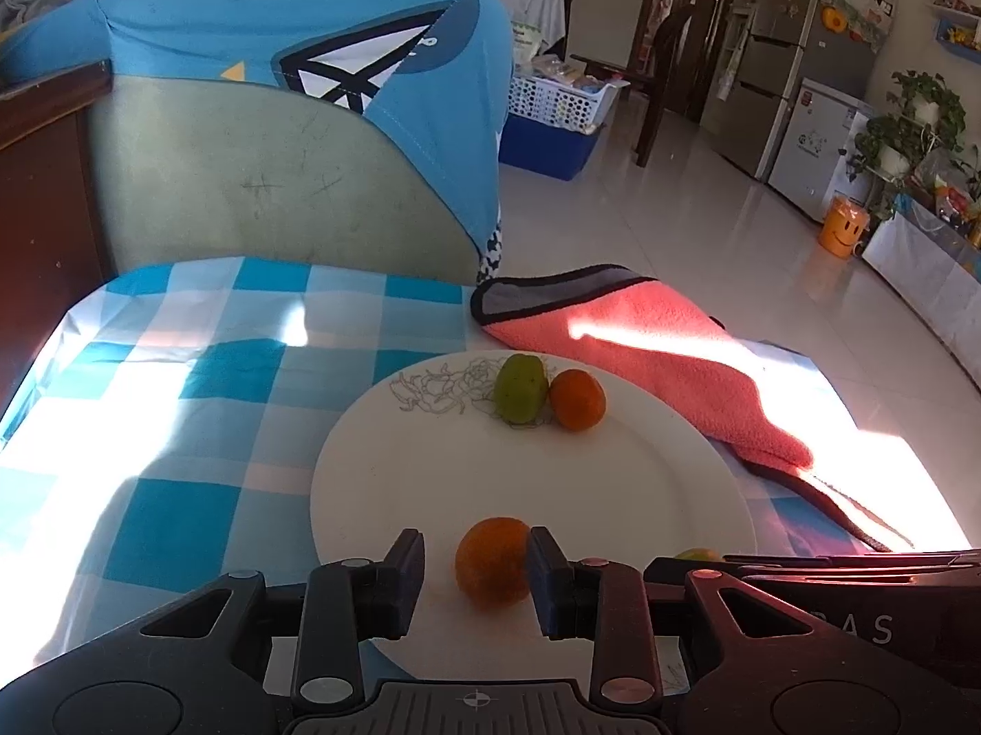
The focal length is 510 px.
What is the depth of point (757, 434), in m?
0.267
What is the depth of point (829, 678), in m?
0.053
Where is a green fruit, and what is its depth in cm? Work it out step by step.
Location: (521, 388)
Endpoints: (518, 426), (522, 354)
Size in pixels = √((522 − 518)² + (426 − 354)²) = 72 px
Physical size ≈ 3.6 cm
Distance from the camera = focal length × physical size / size in pixels = 510 × 3.6 / 72 = 25.5 cm
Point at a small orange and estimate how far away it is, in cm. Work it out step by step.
Location: (578, 400)
Endpoints: (568, 369), (587, 430)
Size in pixels = √((587 − 568)² + (430 − 369)²) = 64 px
Physical size ≈ 3.3 cm
Distance from the camera = focal length × physical size / size in pixels = 510 × 3.3 / 64 = 26.3 cm
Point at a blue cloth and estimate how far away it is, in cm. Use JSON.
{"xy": [313, 80], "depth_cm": 26.4}
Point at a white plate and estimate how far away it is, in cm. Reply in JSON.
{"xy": [409, 465], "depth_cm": 23.2}
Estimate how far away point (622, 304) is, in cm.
33.3
